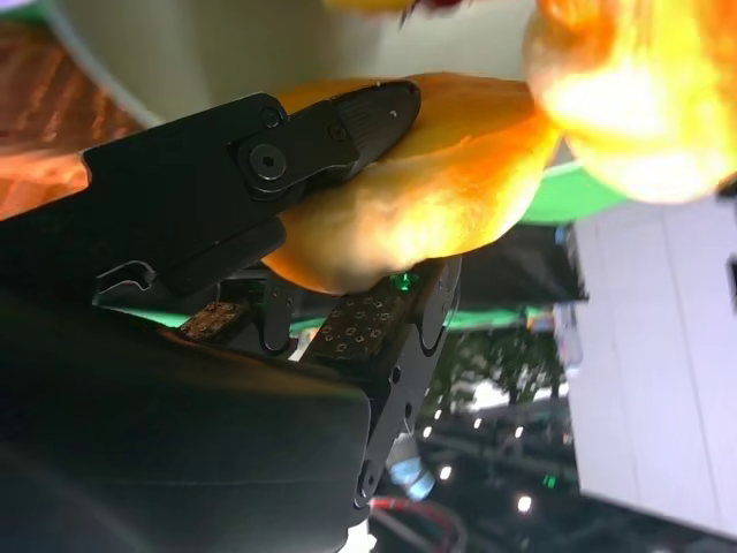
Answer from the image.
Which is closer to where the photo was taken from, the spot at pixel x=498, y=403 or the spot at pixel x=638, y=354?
spot at pixel x=638, y=354

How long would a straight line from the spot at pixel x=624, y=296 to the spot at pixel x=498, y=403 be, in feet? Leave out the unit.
8.0

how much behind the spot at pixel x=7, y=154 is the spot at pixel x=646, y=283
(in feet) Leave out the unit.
6.9

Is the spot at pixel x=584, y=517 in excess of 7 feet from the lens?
yes

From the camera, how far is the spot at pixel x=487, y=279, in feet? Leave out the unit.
3.3

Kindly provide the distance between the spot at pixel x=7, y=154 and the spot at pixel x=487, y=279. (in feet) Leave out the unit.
3.0

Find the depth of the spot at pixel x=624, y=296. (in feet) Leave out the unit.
7.8

